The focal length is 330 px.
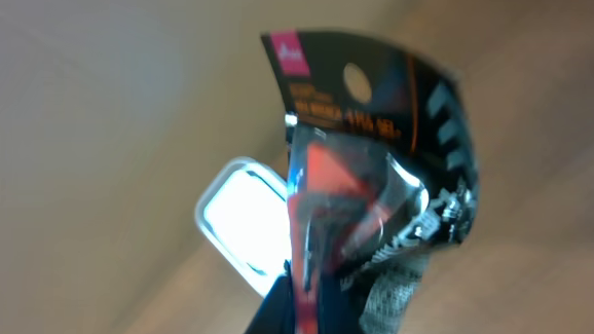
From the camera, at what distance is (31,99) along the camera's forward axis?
10.63 inches

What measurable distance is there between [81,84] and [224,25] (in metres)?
0.133

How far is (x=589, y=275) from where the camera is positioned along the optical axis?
228 millimetres

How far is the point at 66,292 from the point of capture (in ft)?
1.346

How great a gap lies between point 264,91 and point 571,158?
0.979ft

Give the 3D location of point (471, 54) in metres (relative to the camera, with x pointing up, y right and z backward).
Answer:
(0.114, 0.178, -0.334)

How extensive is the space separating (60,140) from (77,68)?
7.0cm

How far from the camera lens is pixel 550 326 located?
23.1 cm

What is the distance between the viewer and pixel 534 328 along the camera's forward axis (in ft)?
0.773

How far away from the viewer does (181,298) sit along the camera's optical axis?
0.453m

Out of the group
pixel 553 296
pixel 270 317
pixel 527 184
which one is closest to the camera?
pixel 270 317

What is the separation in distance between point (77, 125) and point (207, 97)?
119mm

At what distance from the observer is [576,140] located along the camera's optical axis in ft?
0.852

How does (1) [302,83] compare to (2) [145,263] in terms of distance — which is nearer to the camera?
(1) [302,83]

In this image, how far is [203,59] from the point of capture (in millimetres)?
325

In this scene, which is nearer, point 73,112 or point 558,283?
point 558,283

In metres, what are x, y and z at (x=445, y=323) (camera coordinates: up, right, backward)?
(-0.130, 0.124, -0.269)

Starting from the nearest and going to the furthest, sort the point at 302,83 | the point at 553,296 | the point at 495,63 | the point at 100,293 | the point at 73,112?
the point at 302,83 < the point at 553,296 < the point at 73,112 < the point at 495,63 < the point at 100,293

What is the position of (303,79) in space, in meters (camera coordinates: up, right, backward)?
(0.027, 0.002, -0.102)

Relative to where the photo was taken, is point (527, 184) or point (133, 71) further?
point (133, 71)

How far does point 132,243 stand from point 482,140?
413 mm

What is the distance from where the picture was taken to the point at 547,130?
10.77 inches

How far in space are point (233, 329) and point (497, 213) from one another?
30.9cm
